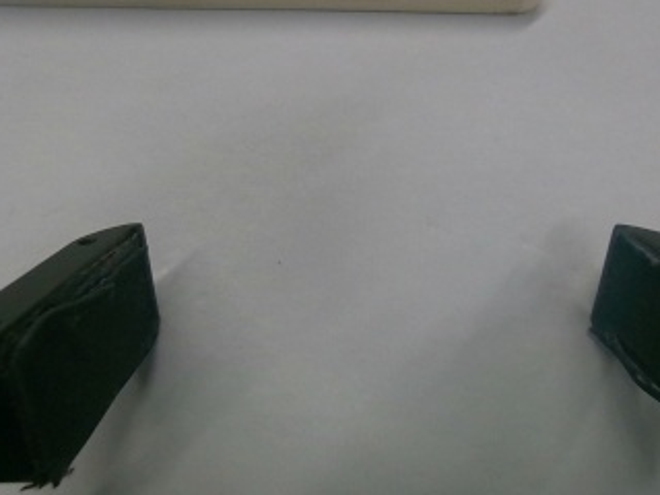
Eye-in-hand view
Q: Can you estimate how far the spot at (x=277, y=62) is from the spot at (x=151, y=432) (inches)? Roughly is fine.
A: 4
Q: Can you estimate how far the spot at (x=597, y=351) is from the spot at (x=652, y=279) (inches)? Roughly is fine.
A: 1
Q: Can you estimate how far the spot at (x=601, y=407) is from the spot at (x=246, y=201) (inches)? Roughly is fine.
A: 3
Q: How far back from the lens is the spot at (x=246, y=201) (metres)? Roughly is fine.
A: 0.10
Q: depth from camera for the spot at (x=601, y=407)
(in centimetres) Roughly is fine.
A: 9
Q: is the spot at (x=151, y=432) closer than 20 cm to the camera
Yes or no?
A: yes
